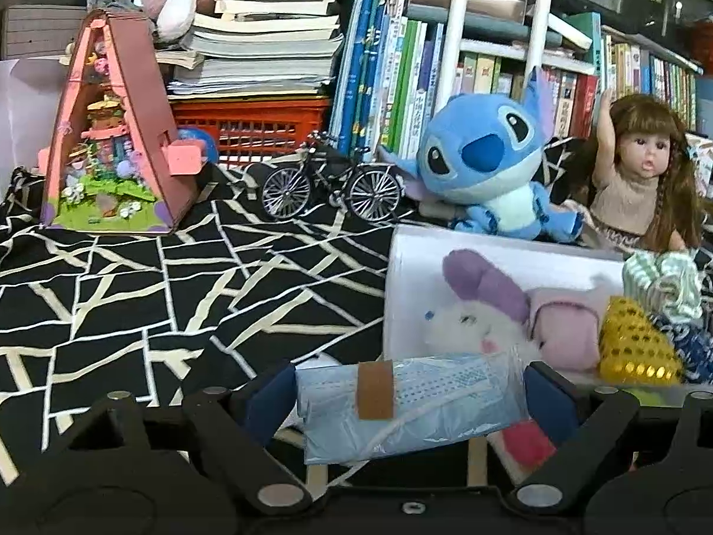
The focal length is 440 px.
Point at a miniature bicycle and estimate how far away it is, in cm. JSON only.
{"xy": [368, 191], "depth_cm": 54.8}
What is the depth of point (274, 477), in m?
0.06
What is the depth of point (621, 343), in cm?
29.2
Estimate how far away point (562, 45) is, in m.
0.56
